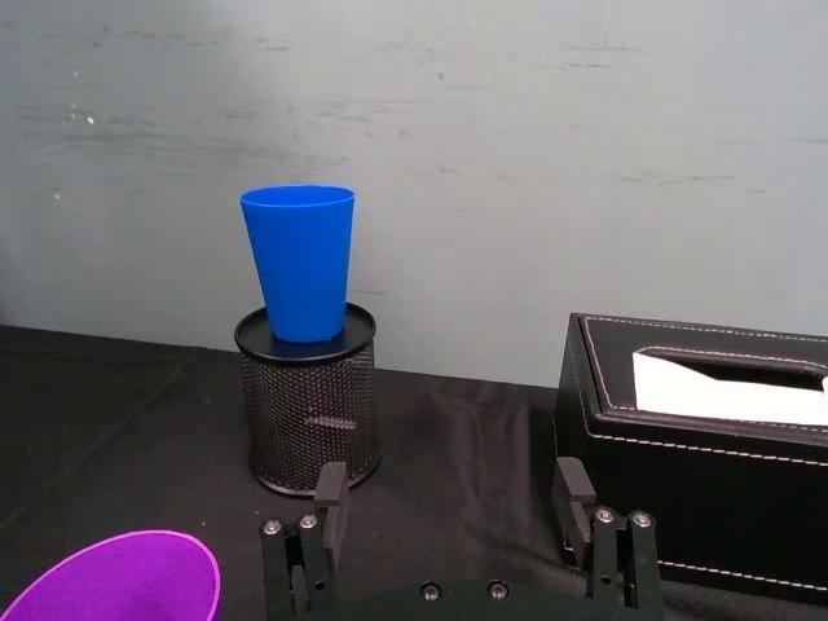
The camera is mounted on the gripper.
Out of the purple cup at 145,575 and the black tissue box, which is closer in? purple cup
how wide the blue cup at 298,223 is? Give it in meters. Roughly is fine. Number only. 0.05
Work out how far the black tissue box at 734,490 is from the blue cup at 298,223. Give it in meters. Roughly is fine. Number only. 0.25
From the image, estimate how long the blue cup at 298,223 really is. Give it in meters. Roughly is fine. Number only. 0.09
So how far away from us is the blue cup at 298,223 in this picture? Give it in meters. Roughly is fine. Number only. 0.26
